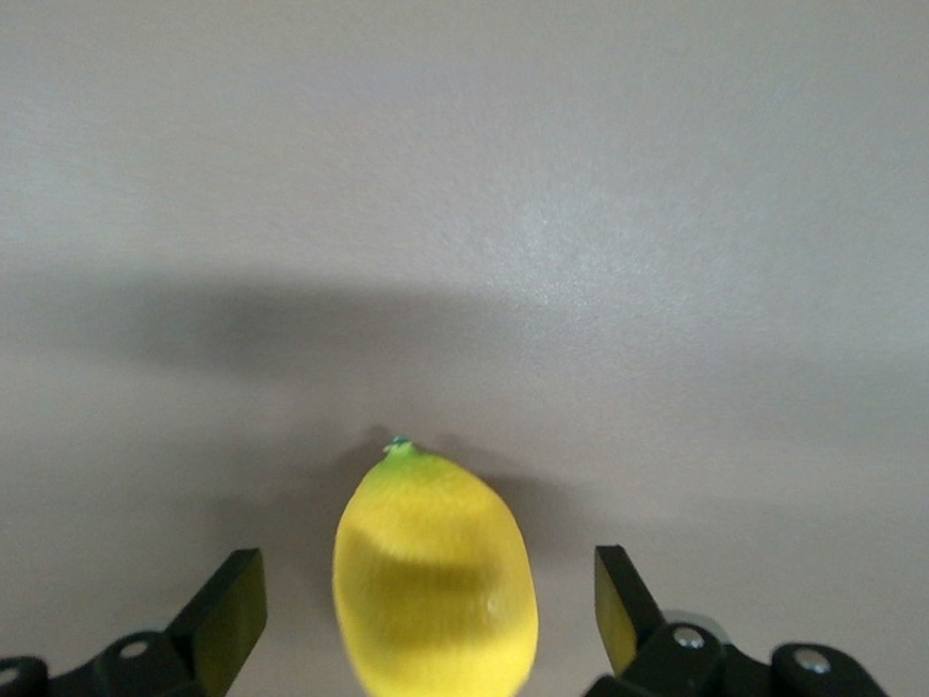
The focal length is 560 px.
How far is the lemon @ (433,581) from the end of the gripper fingers? (in metres) Number only.
0.015
